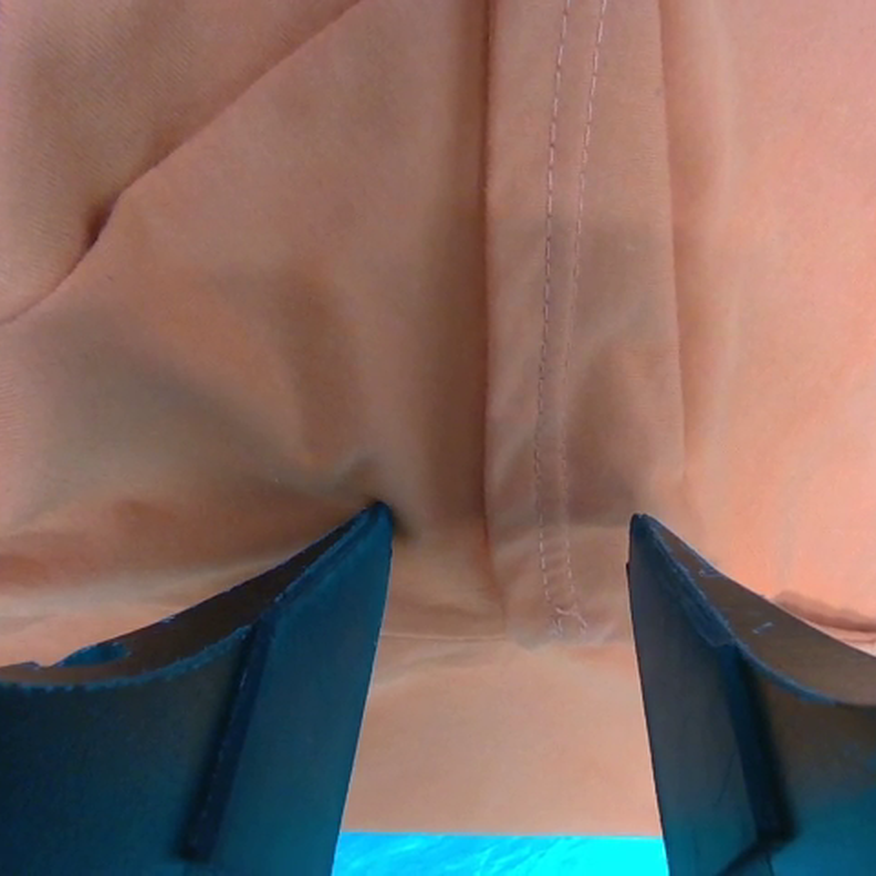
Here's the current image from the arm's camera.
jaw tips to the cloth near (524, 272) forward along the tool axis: 0.030 m
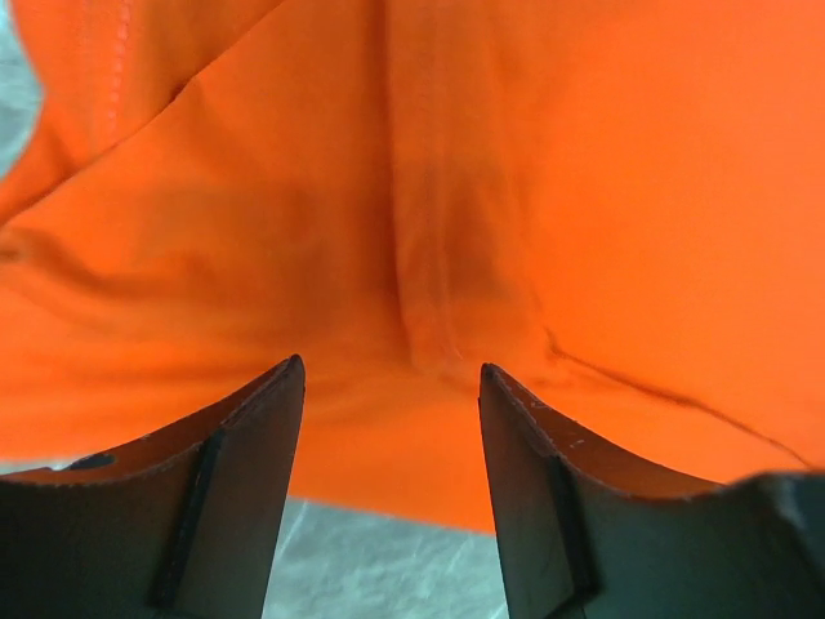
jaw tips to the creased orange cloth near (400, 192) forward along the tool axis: 0.060 m
